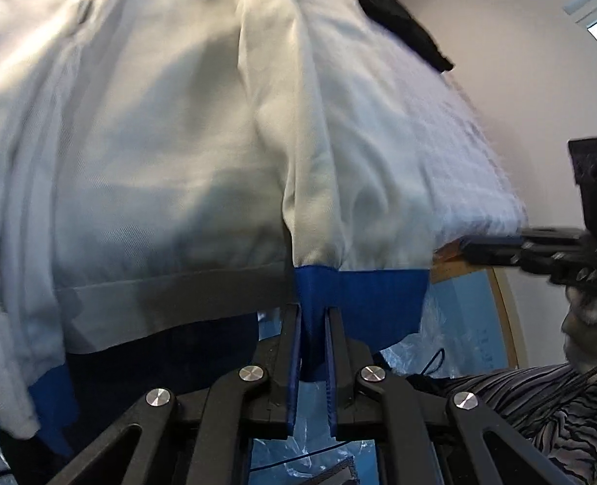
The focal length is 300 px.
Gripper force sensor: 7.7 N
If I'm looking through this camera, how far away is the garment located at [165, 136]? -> Depth: 0.142 m.
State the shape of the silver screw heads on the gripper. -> The silver screw heads are round.
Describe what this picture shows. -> A black two-fingered gripper is closing around the blue-edged end of a pale garment, with another black gripper at the right and striped fabric and clear plastic below.
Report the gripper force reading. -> 7.7 N
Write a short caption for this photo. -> Gripper at the blue cuff of a pale garment
